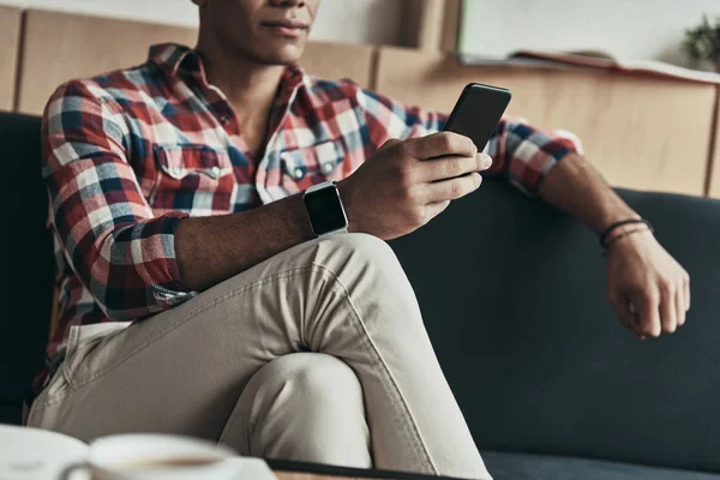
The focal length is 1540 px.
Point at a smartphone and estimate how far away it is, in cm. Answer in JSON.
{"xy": [479, 112], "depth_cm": 145.6}
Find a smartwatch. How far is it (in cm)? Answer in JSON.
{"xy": [325, 209], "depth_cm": 142.9}
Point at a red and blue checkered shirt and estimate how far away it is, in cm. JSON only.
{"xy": [207, 169], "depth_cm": 164.0}
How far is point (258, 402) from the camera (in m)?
1.258
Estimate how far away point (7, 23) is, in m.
2.144
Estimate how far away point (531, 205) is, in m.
1.739
